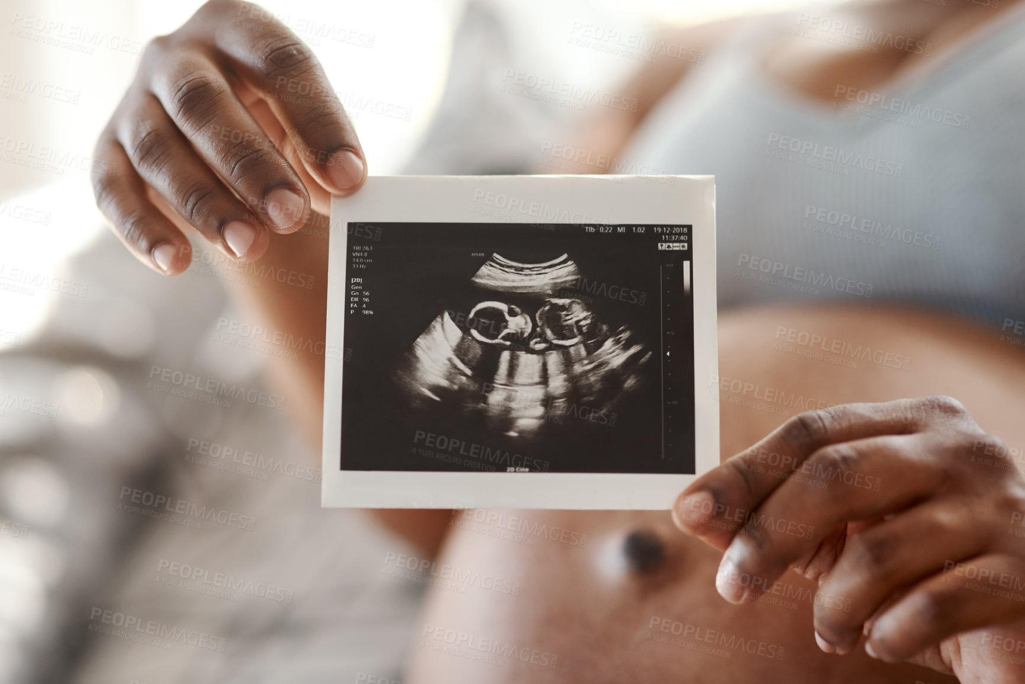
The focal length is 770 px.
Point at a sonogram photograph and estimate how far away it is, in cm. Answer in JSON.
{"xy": [517, 350], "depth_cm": 21.7}
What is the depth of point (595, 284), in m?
0.217
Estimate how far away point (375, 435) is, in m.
0.216
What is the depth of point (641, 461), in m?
0.214
